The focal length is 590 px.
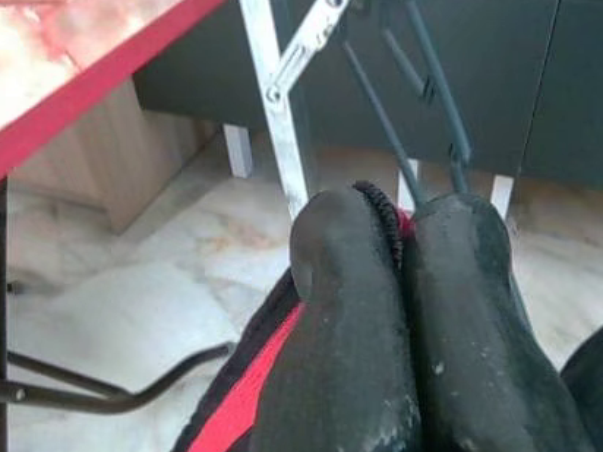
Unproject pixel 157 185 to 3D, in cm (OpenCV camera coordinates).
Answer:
(-28.7, -8.4, 121.1)

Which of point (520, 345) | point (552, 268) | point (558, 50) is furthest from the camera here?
point (552, 268)

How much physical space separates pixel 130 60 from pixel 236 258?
820 mm

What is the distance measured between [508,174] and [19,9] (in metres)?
0.767

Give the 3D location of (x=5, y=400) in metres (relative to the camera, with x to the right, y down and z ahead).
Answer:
(-0.271, 0.160, 0.561)

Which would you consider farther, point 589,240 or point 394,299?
point 589,240

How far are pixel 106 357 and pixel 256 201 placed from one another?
41.3 cm

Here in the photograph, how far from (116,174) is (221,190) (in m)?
0.206

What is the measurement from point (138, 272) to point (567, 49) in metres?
0.771

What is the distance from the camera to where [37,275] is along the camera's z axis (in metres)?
1.061

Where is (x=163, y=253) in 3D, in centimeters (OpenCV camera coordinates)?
(-24.6, 4.9, 108.4)

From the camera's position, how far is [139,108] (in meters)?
1.120

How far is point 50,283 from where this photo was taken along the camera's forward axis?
104.8cm

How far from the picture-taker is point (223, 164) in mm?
1263

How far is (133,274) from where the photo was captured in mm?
1048

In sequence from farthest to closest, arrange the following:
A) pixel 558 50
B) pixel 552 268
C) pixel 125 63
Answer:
pixel 552 268
pixel 558 50
pixel 125 63

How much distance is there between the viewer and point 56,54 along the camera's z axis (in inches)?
9.46

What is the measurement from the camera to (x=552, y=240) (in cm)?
103.9

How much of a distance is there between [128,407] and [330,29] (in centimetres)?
55.1

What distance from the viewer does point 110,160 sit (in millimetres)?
1084

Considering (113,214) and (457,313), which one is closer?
(457,313)

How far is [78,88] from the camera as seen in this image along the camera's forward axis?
23.1 cm

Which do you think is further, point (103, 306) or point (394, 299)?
point (103, 306)
